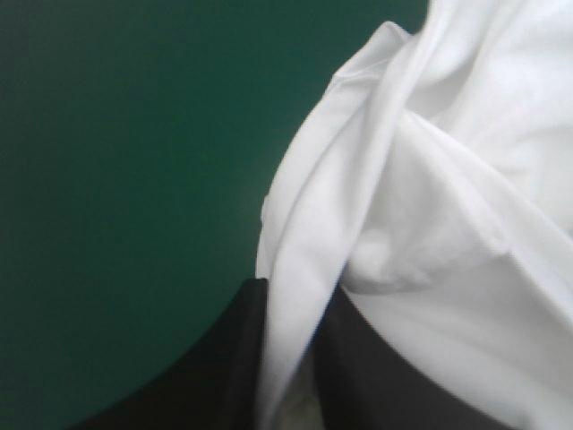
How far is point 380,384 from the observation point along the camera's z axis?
7.2 cm

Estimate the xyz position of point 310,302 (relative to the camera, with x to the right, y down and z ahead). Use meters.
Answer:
(0.006, 0.028, 0.113)

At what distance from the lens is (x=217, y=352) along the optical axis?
82 mm

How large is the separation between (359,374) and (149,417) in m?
0.03

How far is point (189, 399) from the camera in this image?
0.218 ft

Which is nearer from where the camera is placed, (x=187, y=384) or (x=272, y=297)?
(x=187, y=384)

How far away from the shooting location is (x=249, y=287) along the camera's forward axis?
0.365 ft

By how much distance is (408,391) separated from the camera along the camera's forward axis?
0.07m

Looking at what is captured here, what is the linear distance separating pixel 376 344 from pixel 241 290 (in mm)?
37

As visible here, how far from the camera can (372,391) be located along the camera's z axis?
69mm

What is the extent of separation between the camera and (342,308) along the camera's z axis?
0.326 feet

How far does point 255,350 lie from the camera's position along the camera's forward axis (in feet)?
0.30

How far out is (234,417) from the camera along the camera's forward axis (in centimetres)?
6.2

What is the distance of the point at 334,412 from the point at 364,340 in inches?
0.58

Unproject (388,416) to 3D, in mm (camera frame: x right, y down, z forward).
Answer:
(14, 31, 62)

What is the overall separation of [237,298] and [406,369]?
0.140 ft

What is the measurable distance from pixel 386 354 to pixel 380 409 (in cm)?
1.9

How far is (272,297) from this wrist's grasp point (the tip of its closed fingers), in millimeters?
13

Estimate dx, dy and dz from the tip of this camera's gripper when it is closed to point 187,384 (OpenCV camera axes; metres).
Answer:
(-0.017, -0.002, -0.051)

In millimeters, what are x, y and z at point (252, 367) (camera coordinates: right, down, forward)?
(-7, 34, 88)
